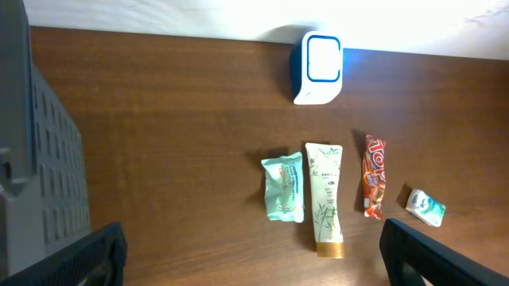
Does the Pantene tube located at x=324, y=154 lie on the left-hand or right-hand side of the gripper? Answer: Right
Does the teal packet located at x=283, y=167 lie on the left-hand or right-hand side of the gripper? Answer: Right
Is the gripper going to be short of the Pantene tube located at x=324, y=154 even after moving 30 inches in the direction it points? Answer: No
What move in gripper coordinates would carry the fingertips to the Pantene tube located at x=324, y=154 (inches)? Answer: 5.4 inches to the right, 6.8 inches down and 15.0 inches forward
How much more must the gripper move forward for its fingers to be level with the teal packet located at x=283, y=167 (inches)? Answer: 12.9 inches
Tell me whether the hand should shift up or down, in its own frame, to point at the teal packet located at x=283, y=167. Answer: Down
